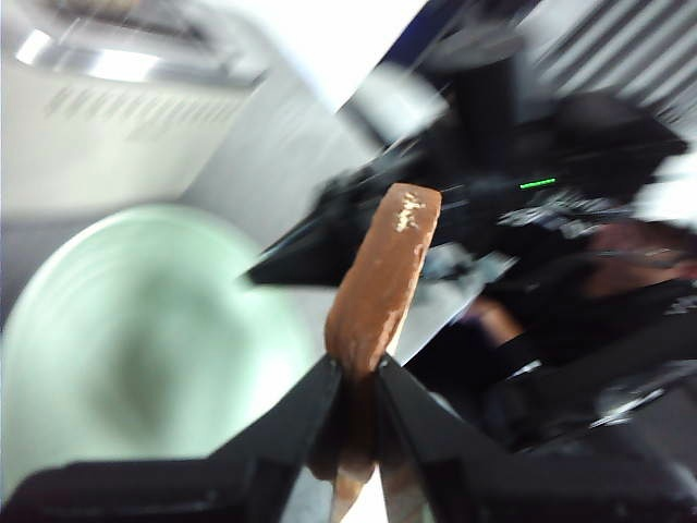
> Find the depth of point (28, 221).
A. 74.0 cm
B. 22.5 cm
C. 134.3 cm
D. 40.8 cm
D
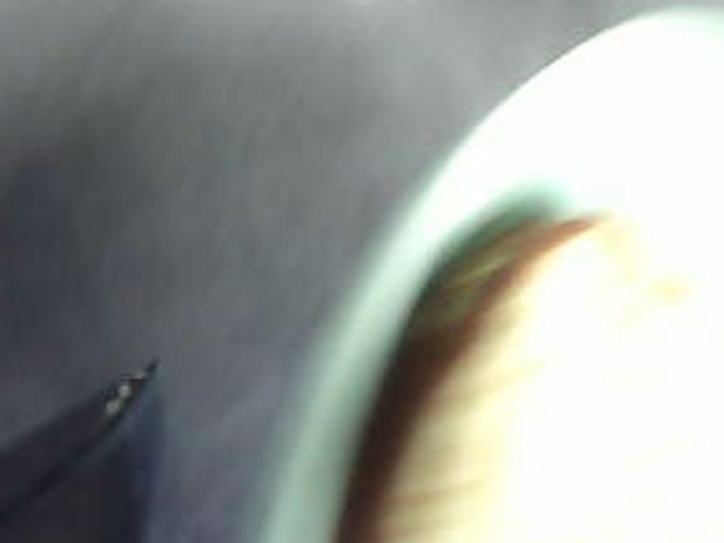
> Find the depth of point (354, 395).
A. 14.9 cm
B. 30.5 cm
A
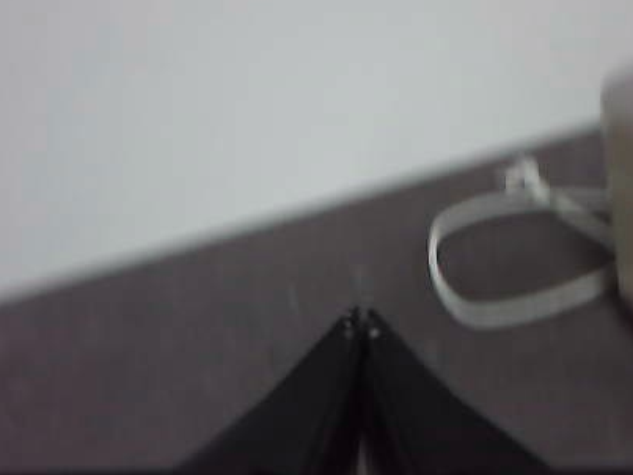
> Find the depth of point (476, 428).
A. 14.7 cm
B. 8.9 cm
B
